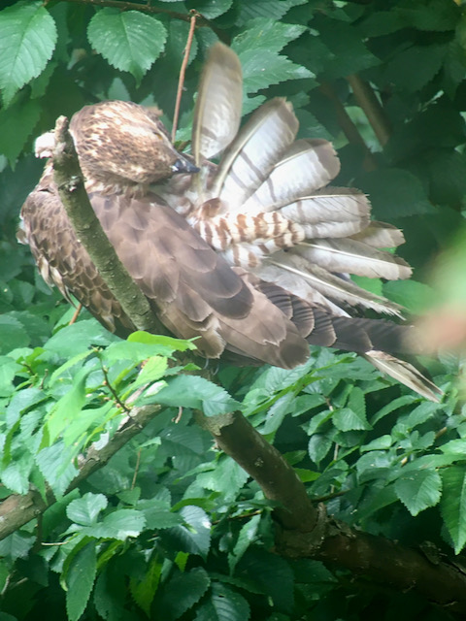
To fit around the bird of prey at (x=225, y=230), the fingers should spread 0.30 meters.
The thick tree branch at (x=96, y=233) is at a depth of 1.22 meters.
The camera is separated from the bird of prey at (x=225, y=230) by 1.38 meters.
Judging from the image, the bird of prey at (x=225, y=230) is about 0.54 meters long.
